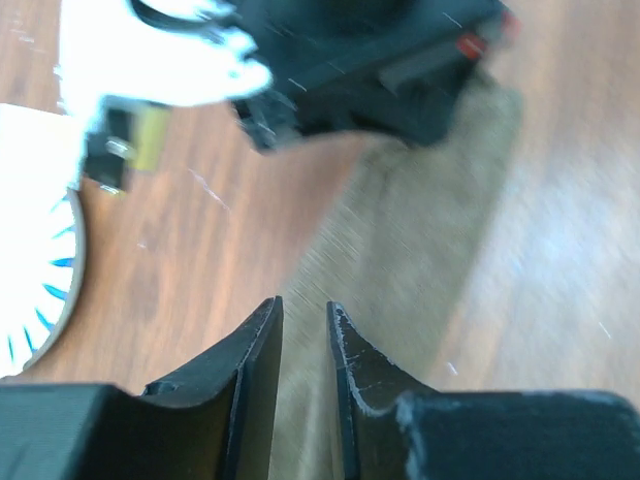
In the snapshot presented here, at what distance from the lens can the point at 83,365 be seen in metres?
0.301

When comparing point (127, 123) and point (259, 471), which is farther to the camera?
point (127, 123)

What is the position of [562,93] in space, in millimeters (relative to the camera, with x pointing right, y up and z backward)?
(133, 80, -217)

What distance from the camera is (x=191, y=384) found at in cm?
7.4

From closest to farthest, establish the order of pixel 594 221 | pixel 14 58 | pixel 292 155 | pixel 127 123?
pixel 127 123
pixel 594 221
pixel 292 155
pixel 14 58

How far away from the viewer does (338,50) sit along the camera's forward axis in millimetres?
126

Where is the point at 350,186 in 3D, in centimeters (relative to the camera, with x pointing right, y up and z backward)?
(1.9, 3.3, -24.9)

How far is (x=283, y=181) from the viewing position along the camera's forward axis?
0.865ft

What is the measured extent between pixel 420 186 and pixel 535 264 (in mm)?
76

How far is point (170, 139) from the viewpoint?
29.5cm

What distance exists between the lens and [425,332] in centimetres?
22.7

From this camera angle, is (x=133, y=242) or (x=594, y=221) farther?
(x=133, y=242)

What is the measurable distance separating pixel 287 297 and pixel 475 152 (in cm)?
14.2

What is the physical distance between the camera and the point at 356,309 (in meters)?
0.241

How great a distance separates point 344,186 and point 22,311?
270 mm

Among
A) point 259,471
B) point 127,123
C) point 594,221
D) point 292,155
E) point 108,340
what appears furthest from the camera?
point 108,340

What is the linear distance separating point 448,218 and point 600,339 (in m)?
0.098

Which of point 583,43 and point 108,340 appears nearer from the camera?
point 583,43

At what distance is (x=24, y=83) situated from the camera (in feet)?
1.148

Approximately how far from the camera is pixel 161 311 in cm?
28.4

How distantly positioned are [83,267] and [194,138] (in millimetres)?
129

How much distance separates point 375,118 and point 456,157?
0.245 ft

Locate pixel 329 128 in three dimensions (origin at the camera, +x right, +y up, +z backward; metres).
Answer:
(0.004, 0.045, -0.162)
